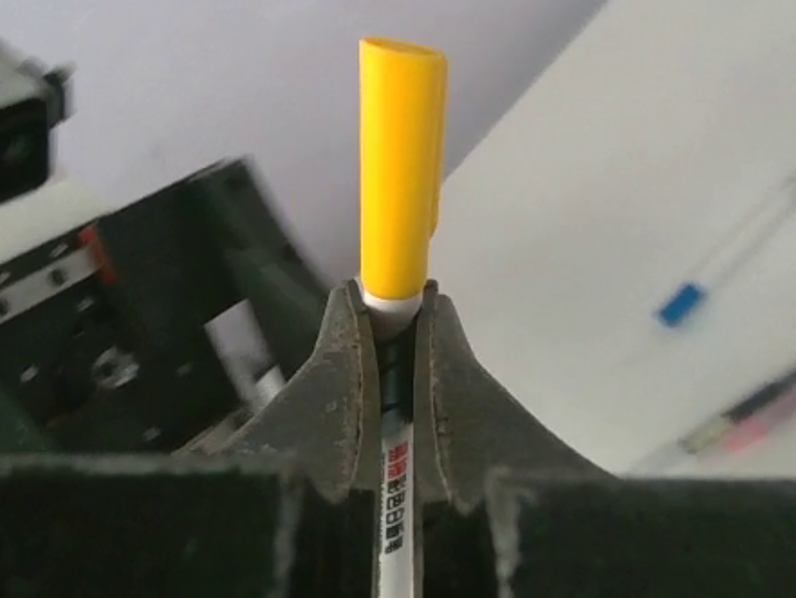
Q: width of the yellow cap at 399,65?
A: My estimate is 1.2 centimetres.
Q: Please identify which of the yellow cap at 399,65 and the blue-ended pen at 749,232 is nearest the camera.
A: Going with the yellow cap.
